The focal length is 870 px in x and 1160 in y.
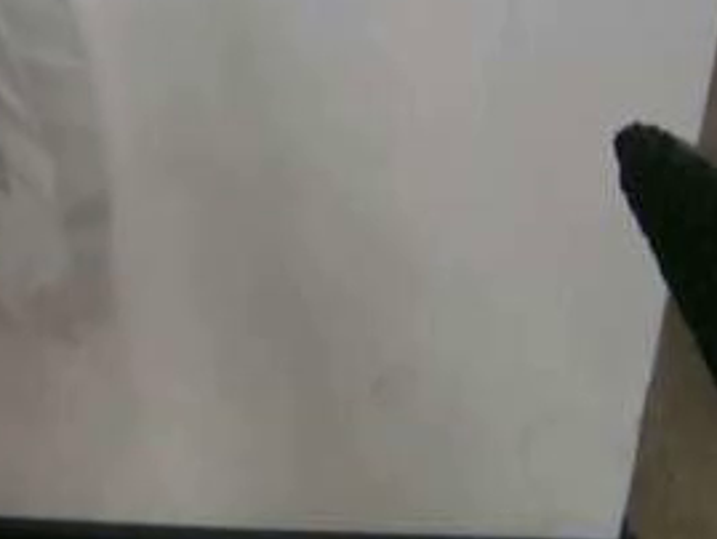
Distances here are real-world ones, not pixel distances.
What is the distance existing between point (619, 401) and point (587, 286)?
0.319ft

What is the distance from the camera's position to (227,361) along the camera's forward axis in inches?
26.61

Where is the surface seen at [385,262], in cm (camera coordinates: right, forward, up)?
(1.6, 65.3, 0.5)

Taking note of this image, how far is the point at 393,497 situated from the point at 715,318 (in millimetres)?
660

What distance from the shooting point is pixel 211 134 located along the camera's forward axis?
0.592 m

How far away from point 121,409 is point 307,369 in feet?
0.500

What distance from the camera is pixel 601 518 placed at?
31.44 inches

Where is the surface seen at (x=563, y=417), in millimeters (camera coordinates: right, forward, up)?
(152, 735, -83)

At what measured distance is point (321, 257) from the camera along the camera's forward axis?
64.5cm

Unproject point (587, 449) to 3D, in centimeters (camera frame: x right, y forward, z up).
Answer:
(17.5, 76.3, -10.4)

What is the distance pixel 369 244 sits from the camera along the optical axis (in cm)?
64.5

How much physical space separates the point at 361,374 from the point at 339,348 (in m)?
0.025

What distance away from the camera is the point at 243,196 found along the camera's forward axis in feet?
2.019

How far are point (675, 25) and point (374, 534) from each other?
1.261 feet

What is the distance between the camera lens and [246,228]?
0.627 metres

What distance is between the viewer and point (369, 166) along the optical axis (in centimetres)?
61.8

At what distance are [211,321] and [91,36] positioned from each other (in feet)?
0.626

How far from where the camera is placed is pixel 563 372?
2.349ft
